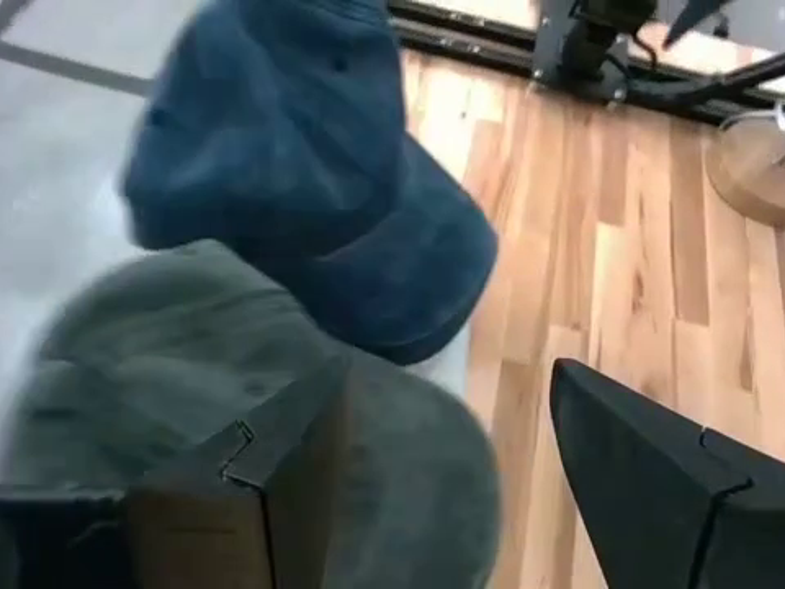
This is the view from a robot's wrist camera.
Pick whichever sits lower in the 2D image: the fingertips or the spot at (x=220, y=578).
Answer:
the spot at (x=220, y=578)
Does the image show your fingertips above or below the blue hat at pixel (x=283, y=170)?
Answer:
below
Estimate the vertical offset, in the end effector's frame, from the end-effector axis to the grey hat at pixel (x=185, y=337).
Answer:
2.8 cm down
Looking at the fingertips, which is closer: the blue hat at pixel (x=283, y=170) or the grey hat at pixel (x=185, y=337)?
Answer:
the grey hat
